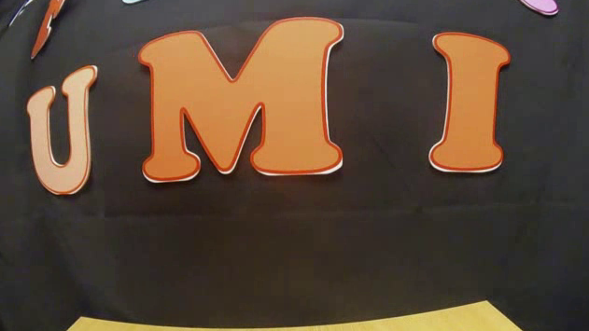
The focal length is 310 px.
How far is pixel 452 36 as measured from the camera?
45.0 cm

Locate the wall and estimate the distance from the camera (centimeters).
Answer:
(353, 250), 52.2 centimeters

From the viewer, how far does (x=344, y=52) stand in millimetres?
465

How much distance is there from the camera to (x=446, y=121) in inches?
18.44

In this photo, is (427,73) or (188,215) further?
(188,215)

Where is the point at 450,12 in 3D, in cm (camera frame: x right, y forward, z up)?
(26.8, 44.4, 35.3)

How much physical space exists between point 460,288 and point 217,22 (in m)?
0.786

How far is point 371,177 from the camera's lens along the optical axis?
49.0 centimetres

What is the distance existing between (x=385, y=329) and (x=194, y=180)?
51.0 cm

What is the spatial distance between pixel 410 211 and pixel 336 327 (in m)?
0.331

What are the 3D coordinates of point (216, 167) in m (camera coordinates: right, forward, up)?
(-0.135, 0.503, 0.000)

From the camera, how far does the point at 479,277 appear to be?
0.519 m

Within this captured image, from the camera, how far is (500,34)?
0.440 meters

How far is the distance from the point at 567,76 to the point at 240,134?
0.715 m

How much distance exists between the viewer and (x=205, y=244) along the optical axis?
1.766 ft

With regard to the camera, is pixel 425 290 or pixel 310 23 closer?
pixel 310 23

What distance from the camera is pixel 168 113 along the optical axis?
489 millimetres
